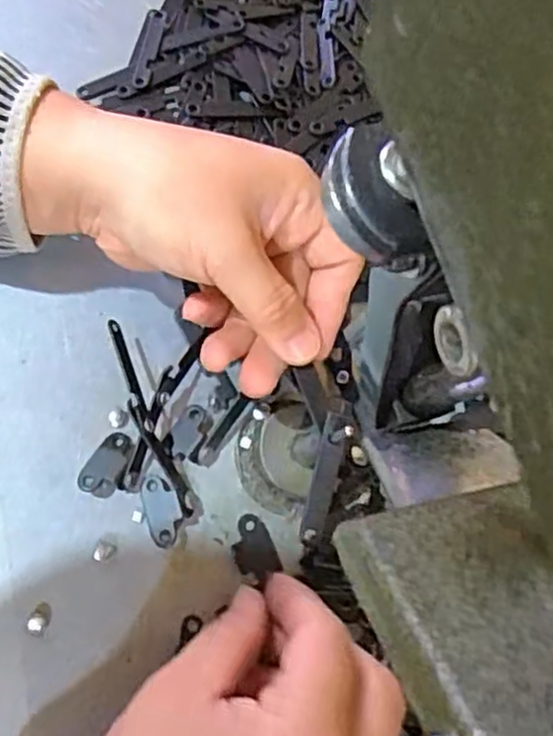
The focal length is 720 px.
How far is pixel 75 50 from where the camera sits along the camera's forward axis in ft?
1.175

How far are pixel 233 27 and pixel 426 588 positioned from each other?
321 mm

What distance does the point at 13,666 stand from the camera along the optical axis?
11.24 inches

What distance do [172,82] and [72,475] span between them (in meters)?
0.205

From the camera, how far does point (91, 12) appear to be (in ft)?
1.183

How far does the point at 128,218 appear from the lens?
0.249 metres

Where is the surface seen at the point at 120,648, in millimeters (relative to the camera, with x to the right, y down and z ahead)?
(-64, 108, 295)

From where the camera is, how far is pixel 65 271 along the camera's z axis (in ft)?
1.062

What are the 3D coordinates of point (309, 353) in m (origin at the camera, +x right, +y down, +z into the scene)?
(0.010, -0.008, 0.282)

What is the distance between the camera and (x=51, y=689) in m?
0.286

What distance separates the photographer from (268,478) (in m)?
0.316

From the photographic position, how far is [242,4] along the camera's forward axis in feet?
1.222

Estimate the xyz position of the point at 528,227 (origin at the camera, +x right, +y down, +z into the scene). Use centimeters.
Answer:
(2.5, -1.5, 7.7)

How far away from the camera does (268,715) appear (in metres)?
0.220

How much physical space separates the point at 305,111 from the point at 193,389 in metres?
0.153
